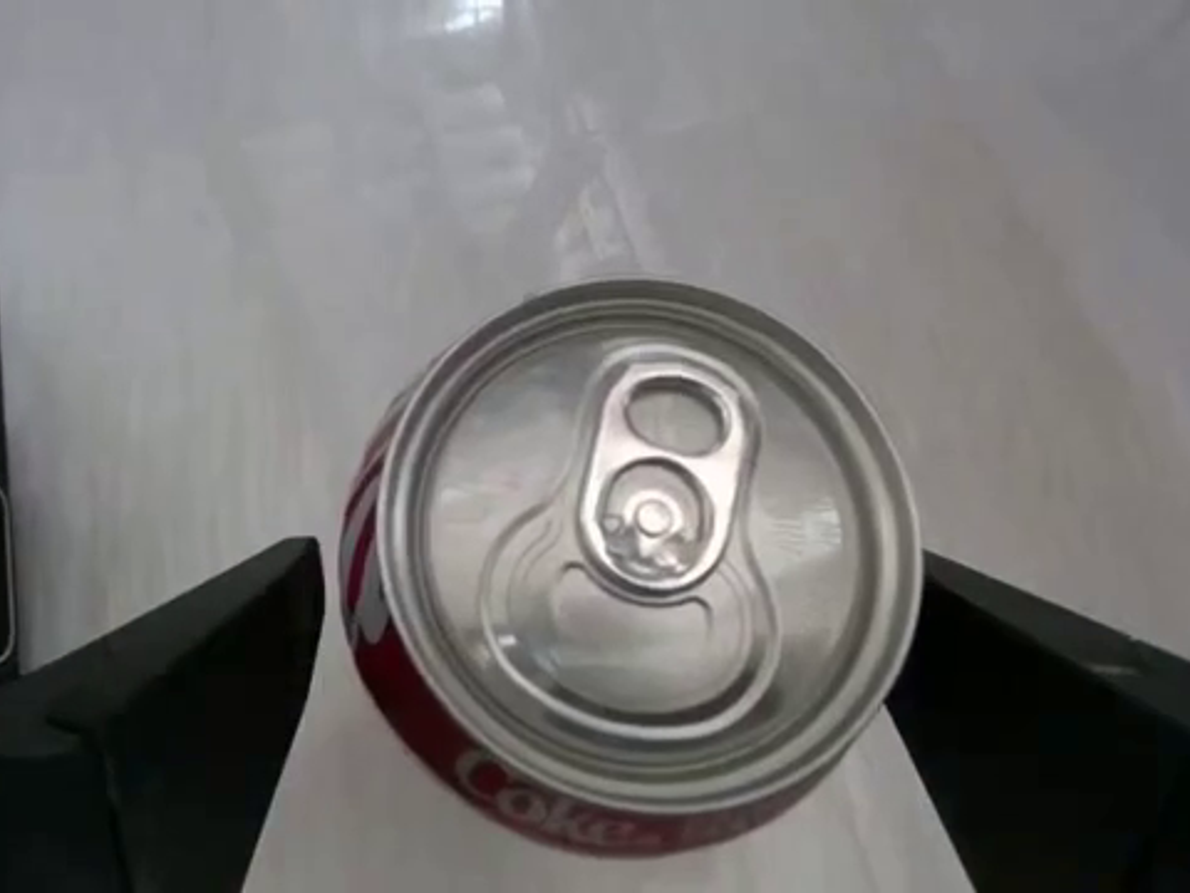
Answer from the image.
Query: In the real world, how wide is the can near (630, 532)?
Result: approx. 2.5 inches
